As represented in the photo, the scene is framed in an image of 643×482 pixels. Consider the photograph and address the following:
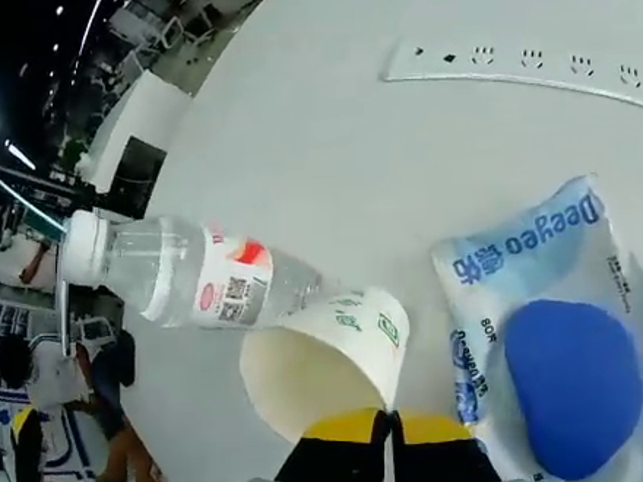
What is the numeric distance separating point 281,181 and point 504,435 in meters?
0.280

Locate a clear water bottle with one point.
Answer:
[187,279]

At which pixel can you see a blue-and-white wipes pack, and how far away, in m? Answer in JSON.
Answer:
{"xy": [569, 368], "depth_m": 0.111}

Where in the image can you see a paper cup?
(326, 354)

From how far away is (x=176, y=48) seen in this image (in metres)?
3.390

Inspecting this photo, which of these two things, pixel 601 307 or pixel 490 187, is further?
pixel 490 187

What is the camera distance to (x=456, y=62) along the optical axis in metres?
0.220

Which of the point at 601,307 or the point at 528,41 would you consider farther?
the point at 528,41

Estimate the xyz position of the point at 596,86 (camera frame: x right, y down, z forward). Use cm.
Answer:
(19.8, -12.9, 14.2)

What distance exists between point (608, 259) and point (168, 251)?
0.736ft

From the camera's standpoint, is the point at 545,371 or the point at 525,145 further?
the point at 525,145

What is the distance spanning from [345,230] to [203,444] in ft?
0.992

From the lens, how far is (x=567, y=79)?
158 millimetres

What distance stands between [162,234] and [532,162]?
0.222 metres

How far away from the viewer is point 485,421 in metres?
0.136

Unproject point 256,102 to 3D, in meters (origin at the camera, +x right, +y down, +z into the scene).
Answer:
(-0.094, -0.185, 0.382)

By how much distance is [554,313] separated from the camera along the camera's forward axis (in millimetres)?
124

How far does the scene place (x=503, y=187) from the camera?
0.569ft

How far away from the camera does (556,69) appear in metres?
0.165

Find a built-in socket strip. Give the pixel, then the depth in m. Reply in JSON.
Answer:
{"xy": [544, 70], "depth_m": 0.171}

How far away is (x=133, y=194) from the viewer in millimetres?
1988
